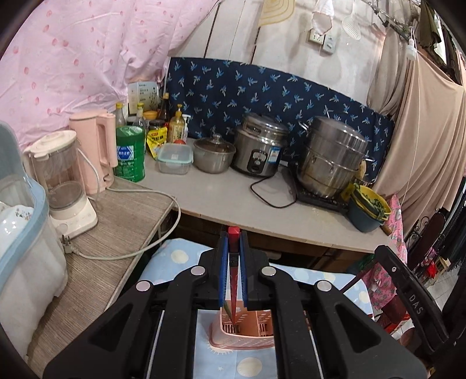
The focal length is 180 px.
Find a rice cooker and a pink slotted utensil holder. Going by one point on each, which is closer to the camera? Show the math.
Rice cooker: at (259, 146), depth ≈ 73.4 cm
Pink slotted utensil holder: at (247, 326), depth ≈ 25.8 cm
Compare the depths: 25.8 < 73.4
Closer to the camera: pink slotted utensil holder
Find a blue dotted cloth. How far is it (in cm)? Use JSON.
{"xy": [175, 259], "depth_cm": 42.3}
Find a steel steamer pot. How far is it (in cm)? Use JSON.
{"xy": [332, 157], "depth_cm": 62.8}
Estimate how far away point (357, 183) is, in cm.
75.5
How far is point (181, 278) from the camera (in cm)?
6.9
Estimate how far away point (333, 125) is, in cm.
59.2
